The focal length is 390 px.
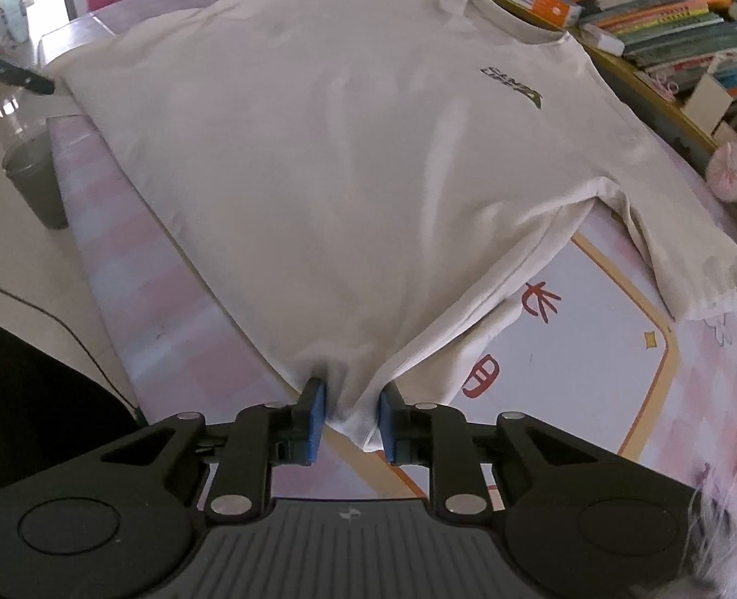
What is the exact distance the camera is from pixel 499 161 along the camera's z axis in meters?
0.27

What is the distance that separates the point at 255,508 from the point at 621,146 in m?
0.44

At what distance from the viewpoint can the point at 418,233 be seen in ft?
0.73

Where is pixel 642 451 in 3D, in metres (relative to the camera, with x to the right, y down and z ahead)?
(0.156, 0.086, 0.175)

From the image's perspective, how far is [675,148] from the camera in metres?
0.41

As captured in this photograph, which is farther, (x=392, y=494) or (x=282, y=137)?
(x=282, y=137)

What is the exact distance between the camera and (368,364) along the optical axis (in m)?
0.16

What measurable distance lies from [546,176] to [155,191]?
27.5 centimetres

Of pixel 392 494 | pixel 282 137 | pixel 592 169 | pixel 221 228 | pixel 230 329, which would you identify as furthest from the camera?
pixel 592 169

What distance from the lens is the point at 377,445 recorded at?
0.514 ft

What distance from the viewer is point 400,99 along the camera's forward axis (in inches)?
11.72

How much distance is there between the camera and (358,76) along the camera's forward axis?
0.31 metres

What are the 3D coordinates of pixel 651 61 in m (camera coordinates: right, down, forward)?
(0.414, -0.337, 0.388)

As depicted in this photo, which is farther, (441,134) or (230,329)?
(441,134)

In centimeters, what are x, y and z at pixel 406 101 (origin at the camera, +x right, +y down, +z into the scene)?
(3.3, -16.1, 29.7)

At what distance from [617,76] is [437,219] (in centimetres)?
43.3

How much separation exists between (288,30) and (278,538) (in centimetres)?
45.5

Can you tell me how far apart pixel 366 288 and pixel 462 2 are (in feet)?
1.72

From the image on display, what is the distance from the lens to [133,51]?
31.5 centimetres

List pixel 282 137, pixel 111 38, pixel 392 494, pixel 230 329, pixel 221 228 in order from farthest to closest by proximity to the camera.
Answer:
pixel 111 38, pixel 282 137, pixel 221 228, pixel 230 329, pixel 392 494

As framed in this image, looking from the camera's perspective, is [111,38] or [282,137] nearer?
[282,137]

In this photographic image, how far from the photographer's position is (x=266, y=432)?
0.271 feet

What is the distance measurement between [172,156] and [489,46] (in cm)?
38.5
